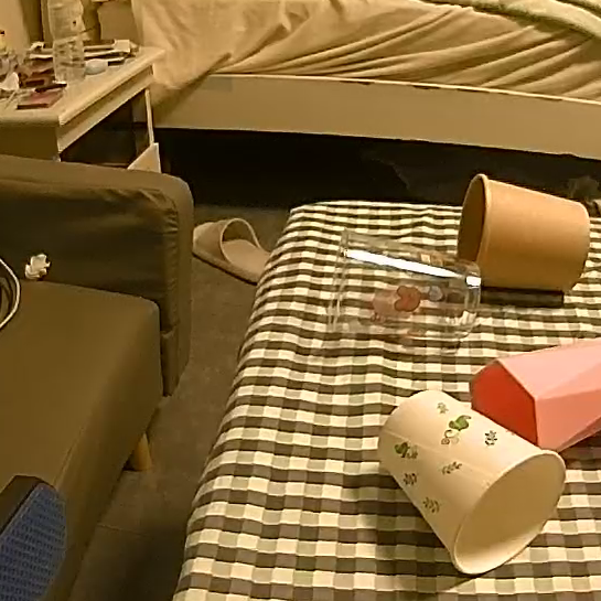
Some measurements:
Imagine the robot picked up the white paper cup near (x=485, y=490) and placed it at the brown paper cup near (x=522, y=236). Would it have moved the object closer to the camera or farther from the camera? farther
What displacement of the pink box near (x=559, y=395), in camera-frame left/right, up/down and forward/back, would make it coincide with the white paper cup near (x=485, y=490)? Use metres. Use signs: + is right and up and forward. [-0.054, -0.031, -0.065]
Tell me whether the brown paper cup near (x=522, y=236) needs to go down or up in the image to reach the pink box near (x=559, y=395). down
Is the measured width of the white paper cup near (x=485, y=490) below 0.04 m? No.
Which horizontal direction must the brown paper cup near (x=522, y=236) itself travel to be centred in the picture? left
